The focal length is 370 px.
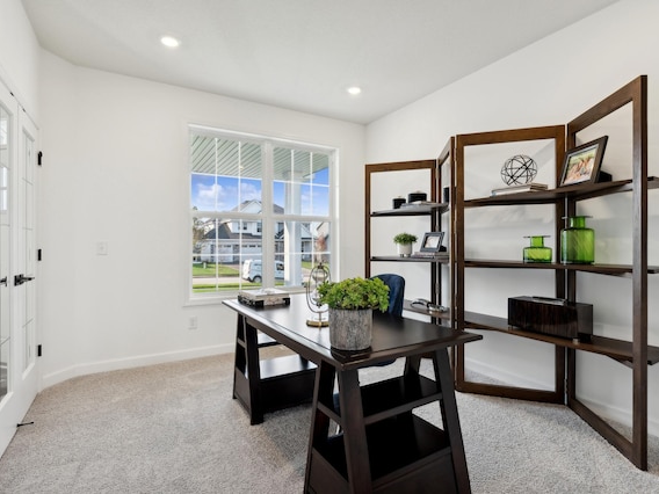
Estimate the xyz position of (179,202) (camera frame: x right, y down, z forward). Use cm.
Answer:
(-150, -45, 370)

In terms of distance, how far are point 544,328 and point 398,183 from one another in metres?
2.36

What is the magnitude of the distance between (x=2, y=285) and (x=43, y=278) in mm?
975

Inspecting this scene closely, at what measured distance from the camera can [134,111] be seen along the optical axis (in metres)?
3.48

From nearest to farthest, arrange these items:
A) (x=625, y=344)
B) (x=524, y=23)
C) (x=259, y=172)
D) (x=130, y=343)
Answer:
(x=625, y=344) < (x=524, y=23) < (x=130, y=343) < (x=259, y=172)

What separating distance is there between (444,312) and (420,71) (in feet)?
7.08

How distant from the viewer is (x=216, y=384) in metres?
3.01

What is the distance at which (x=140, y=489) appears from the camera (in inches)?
68.2

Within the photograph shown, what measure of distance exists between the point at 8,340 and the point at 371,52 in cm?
324

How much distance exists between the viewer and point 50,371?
3025mm

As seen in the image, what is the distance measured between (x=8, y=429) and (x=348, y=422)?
2.09 m

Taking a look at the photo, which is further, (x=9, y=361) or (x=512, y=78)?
(x=512, y=78)

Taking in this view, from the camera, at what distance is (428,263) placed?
3864mm

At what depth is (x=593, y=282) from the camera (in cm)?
252

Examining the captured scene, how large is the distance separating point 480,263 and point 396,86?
201 cm

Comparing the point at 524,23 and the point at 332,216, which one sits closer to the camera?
the point at 524,23

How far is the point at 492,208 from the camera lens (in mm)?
3178

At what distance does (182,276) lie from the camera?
3.70m

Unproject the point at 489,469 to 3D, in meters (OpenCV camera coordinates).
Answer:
(0.81, 1.13, 1.87)

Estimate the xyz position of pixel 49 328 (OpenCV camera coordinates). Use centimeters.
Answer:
(-230, 67, 305)

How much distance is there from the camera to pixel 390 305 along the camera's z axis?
242 cm

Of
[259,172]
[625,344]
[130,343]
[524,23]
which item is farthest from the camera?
[259,172]

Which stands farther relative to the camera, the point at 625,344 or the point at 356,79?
the point at 356,79
